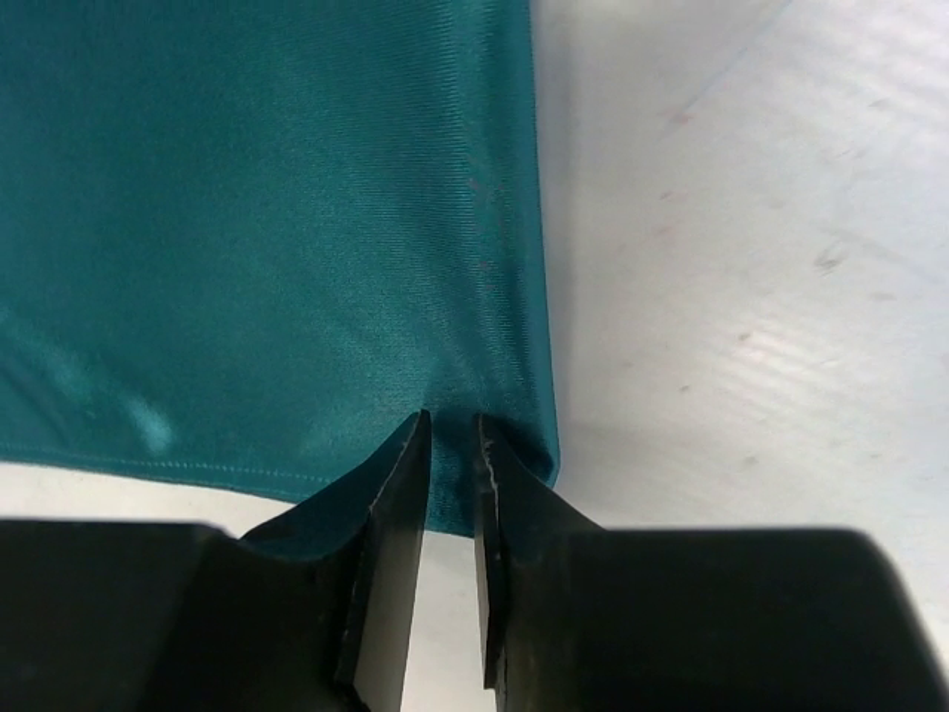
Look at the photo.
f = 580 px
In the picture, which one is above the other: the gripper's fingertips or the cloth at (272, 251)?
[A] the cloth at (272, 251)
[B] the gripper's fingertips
[A]

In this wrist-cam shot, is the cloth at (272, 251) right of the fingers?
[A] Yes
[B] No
[B]

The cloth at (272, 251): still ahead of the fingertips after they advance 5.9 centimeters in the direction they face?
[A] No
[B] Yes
[A]

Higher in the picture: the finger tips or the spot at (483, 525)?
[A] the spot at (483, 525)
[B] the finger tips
[B]

